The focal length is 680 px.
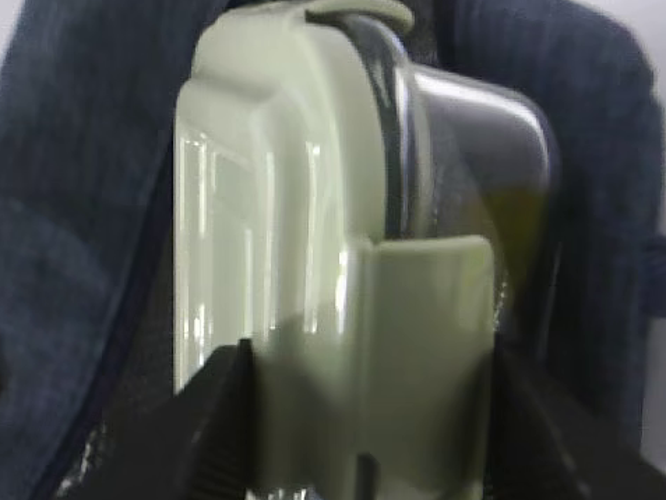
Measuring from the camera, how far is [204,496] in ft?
0.275

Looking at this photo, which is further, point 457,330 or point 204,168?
point 204,168

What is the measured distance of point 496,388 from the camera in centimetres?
10.2

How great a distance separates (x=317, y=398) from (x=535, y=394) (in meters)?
0.031

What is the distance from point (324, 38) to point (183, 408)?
0.058 metres

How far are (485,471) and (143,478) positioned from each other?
57 mm

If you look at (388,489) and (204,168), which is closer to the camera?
(388,489)

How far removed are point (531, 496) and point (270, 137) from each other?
0.063 m

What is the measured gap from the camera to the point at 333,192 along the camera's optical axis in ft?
0.321

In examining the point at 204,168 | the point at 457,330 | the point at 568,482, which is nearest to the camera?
the point at 568,482

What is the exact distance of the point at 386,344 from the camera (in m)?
0.097

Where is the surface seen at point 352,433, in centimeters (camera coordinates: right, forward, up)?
(0.3, 9.9, -2.6)

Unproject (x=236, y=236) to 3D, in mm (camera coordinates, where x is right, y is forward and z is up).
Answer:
(-18, 129, 2)

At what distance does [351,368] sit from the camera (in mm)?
97

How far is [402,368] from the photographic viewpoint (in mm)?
99

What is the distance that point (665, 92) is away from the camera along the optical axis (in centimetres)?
27.7

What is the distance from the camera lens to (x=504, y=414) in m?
0.098

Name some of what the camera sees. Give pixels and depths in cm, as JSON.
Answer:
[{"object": "lunch box", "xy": [328, 235], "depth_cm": 9.9}]
